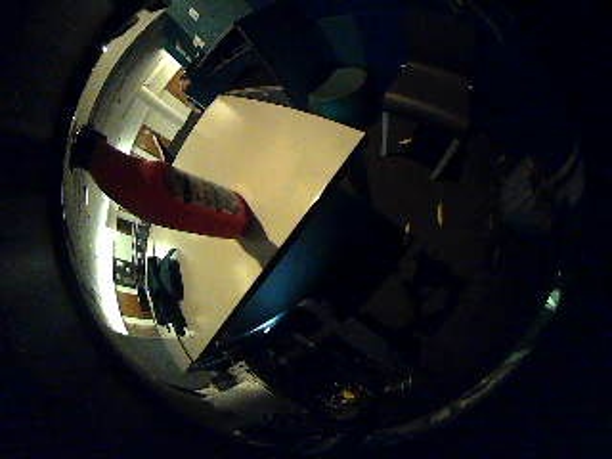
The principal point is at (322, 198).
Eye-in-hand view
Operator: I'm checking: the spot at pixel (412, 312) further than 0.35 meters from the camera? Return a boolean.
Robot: true
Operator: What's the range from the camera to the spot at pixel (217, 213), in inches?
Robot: 5.6
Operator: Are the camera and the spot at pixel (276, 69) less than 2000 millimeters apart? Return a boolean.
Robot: true
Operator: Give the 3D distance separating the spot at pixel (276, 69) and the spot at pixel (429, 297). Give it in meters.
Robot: 1.837
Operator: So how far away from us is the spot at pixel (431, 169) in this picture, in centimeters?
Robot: 85.5
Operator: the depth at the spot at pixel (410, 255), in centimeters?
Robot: 76.4
